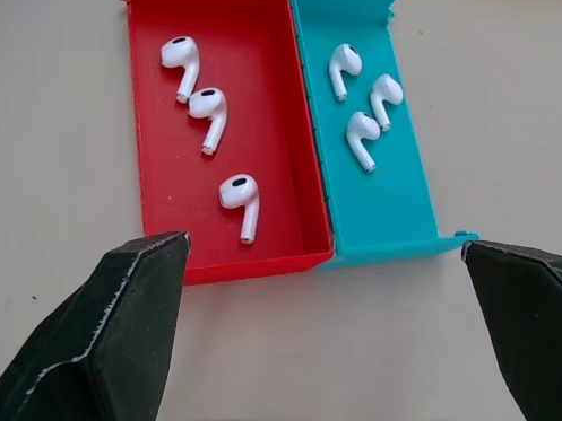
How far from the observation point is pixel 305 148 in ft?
0.64

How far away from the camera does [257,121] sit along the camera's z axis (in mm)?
217

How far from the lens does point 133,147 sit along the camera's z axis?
0.651 ft

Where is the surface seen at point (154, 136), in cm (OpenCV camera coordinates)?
(-5.6, -3.3, 20.1)

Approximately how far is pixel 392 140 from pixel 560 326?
0.576 feet

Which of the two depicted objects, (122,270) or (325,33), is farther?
(325,33)

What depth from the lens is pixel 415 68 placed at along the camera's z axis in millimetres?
257

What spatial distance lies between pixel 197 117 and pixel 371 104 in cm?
9.2

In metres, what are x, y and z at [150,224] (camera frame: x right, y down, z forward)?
(-0.054, 0.006, 0.188)

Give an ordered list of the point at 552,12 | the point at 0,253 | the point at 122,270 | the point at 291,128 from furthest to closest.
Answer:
the point at 552,12 > the point at 291,128 > the point at 0,253 > the point at 122,270

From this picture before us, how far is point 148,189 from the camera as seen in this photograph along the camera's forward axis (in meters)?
0.19

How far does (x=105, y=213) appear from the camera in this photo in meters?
0.19

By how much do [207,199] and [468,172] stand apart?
0.466 ft

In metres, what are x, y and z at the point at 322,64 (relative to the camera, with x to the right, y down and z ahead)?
(0.022, -0.078, 0.240)

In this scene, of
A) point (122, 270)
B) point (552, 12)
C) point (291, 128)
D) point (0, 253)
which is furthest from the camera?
point (552, 12)

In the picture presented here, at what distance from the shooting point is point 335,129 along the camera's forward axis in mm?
229

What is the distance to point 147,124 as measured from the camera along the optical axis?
0.663ft

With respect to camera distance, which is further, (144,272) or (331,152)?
(331,152)

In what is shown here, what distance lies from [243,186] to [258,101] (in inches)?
2.06

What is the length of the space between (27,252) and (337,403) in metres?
0.14

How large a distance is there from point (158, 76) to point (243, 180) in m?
0.07

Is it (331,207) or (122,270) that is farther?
(331,207)

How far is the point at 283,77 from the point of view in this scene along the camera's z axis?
0.720ft
